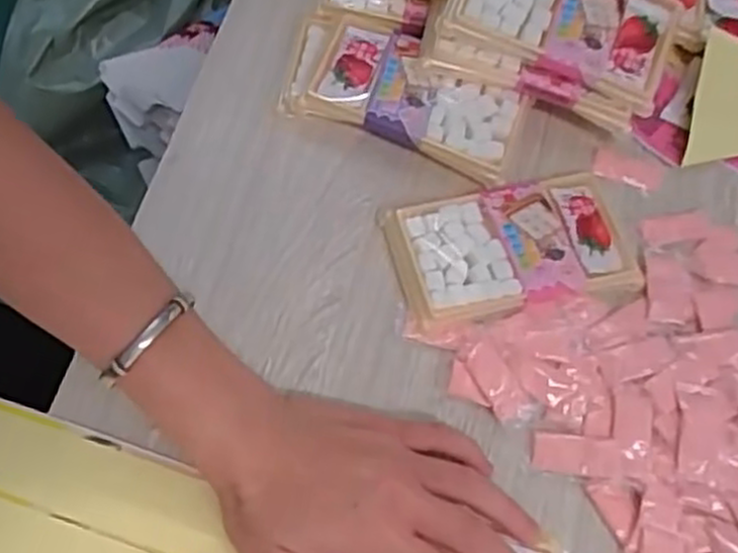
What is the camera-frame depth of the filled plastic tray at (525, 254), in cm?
45.9
